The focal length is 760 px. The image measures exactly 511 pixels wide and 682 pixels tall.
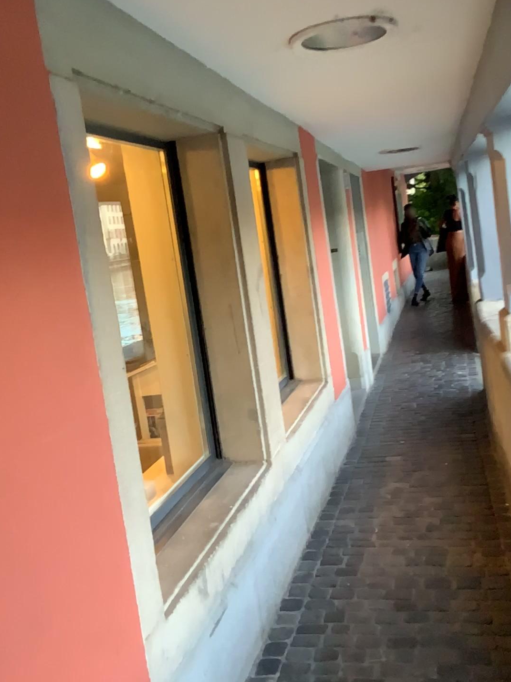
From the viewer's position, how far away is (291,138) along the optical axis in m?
4.42

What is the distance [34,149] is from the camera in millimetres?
1583

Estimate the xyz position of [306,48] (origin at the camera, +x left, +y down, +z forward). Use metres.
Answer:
(-0.18, -1.06, 2.72)

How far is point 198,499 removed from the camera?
2.81 m

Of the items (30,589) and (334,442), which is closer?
(30,589)

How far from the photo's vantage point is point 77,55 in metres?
1.83

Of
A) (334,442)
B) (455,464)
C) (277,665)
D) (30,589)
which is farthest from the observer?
(334,442)

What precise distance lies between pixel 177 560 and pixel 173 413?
3.32 ft

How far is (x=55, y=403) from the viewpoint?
5.25ft

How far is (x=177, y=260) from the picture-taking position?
3172 millimetres

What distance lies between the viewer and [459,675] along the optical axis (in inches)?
93.7

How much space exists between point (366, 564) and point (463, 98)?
2472 mm

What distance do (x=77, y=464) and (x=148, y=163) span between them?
1824mm

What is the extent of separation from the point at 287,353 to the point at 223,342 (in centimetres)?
158

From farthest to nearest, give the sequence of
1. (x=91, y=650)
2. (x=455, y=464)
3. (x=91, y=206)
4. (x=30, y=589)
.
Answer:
(x=455, y=464) → (x=91, y=206) → (x=91, y=650) → (x=30, y=589)

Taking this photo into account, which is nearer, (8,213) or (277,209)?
(8,213)

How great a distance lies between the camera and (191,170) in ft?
10.1

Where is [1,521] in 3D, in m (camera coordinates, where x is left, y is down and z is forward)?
(0.45, 0.32, 1.37)

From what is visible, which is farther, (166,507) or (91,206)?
(166,507)

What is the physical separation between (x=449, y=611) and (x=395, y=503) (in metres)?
1.11

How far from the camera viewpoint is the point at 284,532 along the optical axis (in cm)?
327

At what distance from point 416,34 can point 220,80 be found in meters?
0.81

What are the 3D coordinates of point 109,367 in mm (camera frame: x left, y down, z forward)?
(357, 64, 1860)
